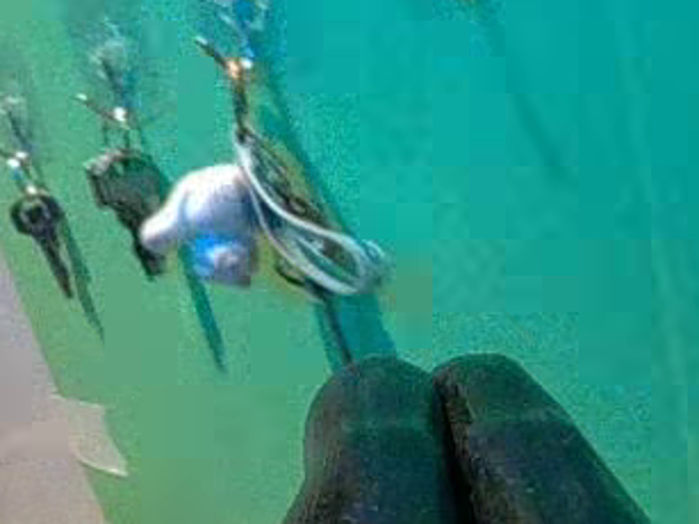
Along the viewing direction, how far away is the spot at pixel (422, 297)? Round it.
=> 0.27 m
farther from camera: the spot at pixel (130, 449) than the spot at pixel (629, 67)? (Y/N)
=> Y
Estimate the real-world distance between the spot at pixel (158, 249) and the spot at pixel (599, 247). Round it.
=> 0.14 m
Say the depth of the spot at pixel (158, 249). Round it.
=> 0.28 m
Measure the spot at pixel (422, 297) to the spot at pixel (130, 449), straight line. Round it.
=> 0.26 m
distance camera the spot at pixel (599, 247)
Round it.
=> 0.22 m
